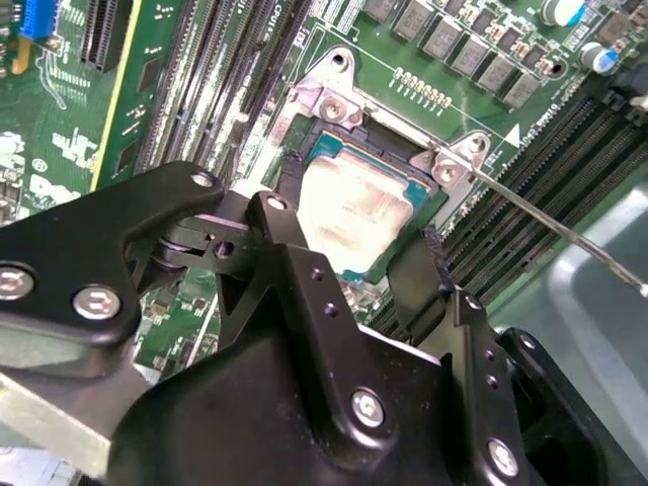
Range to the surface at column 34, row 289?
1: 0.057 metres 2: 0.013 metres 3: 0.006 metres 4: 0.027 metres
1
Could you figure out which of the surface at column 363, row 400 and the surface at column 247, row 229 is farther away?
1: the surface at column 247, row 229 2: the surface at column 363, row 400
1
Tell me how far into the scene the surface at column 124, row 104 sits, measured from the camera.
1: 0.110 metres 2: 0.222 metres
1
